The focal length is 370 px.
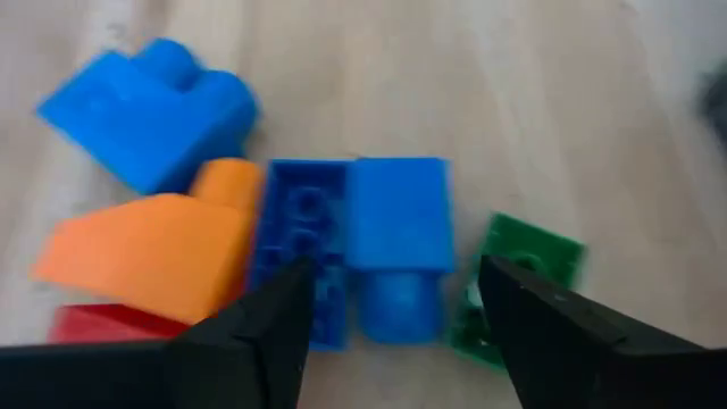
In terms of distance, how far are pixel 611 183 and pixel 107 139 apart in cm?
19.3

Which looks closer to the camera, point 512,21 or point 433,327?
point 433,327

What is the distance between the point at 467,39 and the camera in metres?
0.179

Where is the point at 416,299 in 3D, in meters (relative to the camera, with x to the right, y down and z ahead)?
(0.015, 0.028, 0.108)

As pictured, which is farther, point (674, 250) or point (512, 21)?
point (512, 21)

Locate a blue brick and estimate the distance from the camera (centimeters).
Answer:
(392, 243), 11.2 centimeters

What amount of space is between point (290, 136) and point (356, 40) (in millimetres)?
62

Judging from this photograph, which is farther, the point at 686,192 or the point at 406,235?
the point at 686,192

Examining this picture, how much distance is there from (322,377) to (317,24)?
165mm

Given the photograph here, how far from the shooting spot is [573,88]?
165 mm

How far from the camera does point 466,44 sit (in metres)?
0.178

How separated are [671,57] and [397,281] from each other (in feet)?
0.557

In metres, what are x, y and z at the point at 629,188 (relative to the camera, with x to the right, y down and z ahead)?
(0.106, -0.007, 0.146)

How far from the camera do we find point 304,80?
0.176m

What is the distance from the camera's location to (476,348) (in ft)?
0.388

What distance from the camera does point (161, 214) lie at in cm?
11.9

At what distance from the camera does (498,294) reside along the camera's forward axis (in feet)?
0.306

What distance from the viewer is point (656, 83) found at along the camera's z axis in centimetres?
16.3
